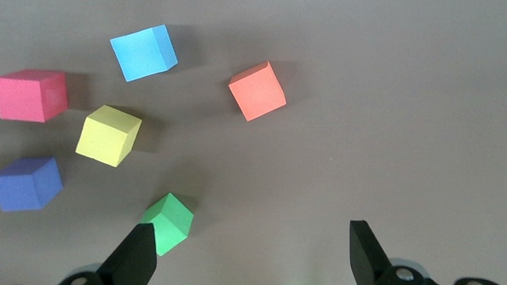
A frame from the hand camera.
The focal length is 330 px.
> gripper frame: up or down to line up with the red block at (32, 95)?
In the gripper's own frame, pointing straight at the red block at (32, 95) requires the gripper to move up.
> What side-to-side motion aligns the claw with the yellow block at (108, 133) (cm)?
For the yellow block at (108, 133): 22.7 centimetres to the left.
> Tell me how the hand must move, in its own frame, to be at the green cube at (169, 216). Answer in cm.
In gripper coordinates, the offset from the fingertips to the green cube at (169, 216) is 15.6 centimetres to the left, 15.8 centimetres down and 35.2 centimetres forward.
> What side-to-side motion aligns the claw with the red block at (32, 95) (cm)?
For the red block at (32, 95): 32.1 centimetres to the left.
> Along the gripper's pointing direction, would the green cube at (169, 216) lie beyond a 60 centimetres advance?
nope
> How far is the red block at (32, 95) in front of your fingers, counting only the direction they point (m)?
About 0.299 metres, forward only.
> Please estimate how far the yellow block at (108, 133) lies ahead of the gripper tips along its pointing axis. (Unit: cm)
The yellow block at (108, 133) is 31.4 centimetres ahead.
